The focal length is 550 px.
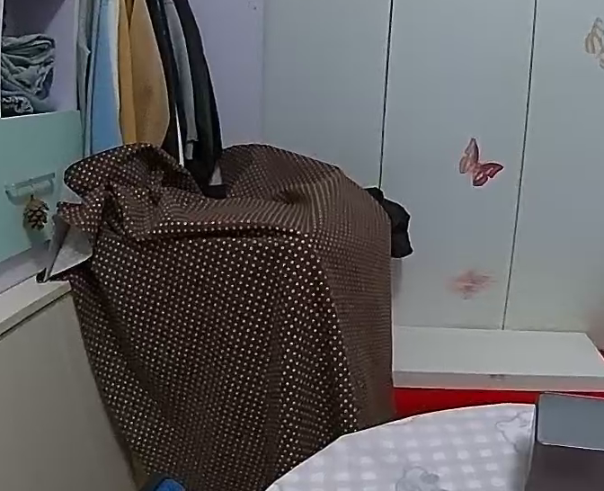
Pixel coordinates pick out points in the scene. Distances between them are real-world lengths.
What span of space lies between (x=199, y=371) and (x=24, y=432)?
0.329 m

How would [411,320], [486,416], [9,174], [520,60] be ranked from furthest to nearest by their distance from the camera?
1. [411,320]
2. [520,60]
3. [9,174]
4. [486,416]

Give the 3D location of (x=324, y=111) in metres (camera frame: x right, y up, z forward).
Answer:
(0.055, 0.378, 1.538)

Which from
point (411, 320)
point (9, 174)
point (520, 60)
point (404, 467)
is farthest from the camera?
point (411, 320)

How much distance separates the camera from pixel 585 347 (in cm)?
140.5

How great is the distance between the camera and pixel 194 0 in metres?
1.443

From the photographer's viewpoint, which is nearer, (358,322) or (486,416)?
(486,416)

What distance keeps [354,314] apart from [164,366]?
0.357m

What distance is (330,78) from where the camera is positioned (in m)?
1.512

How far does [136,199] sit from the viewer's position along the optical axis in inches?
38.85

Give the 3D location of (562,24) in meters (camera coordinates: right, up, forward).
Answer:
(0.687, 0.645, 1.336)

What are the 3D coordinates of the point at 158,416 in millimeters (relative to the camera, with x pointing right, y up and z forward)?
(-286, -318, 1008)

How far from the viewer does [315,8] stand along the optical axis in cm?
147.0

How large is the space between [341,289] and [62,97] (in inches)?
28.00

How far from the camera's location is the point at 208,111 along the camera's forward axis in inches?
55.42

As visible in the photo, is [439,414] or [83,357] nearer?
[439,414]

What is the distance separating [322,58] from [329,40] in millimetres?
58

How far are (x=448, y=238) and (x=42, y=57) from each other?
3.830 ft

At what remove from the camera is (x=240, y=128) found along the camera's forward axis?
60.27 inches

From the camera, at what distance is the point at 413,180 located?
5.033 ft

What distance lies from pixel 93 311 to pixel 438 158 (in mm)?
1001

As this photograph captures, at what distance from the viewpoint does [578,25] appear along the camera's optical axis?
4.351 feet
